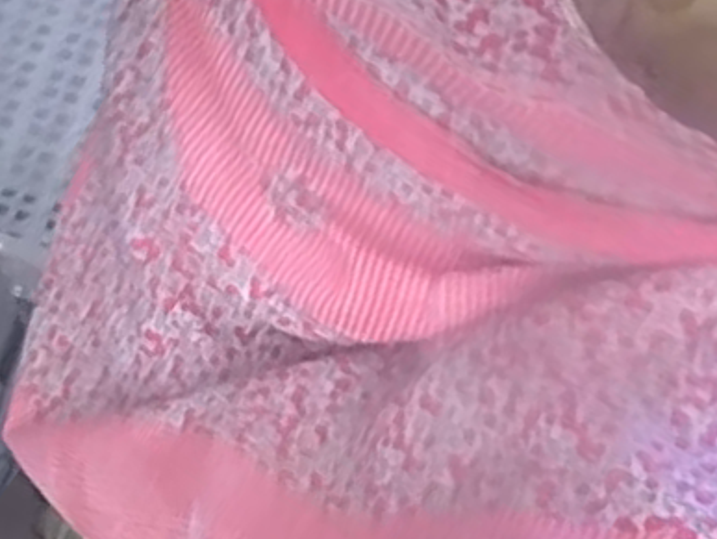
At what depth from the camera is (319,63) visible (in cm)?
35.9

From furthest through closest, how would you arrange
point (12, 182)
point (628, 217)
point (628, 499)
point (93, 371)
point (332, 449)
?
1. point (12, 182)
2. point (93, 371)
3. point (332, 449)
4. point (628, 217)
5. point (628, 499)

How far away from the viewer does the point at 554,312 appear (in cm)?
36.7

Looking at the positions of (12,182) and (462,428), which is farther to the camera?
(12,182)

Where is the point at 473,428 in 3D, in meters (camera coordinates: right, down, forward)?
(0.033, 0.048, 0.356)

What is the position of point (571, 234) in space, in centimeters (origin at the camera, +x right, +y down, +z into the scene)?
(6.3, -1.1, 36.4)

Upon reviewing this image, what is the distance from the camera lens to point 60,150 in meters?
0.99

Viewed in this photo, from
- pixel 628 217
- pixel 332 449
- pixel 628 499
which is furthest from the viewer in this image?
pixel 332 449

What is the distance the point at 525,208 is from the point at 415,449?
0.265 ft

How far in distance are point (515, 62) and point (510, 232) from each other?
10.7 centimetres

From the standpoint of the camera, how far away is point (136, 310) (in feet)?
1.54

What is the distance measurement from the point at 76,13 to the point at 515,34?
839 mm

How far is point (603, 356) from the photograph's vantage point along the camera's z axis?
0.36 m

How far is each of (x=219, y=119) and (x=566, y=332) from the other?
0.464 ft

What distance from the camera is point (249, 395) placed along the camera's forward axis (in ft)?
1.34

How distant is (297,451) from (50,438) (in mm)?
118

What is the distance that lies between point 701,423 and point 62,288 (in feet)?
0.97

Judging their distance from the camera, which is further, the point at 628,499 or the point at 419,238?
the point at 419,238

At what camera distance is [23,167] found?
0.97m

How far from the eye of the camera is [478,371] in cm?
36.3

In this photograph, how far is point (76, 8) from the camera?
40.54 inches

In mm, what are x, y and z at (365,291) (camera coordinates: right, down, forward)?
(2, 7, 397)
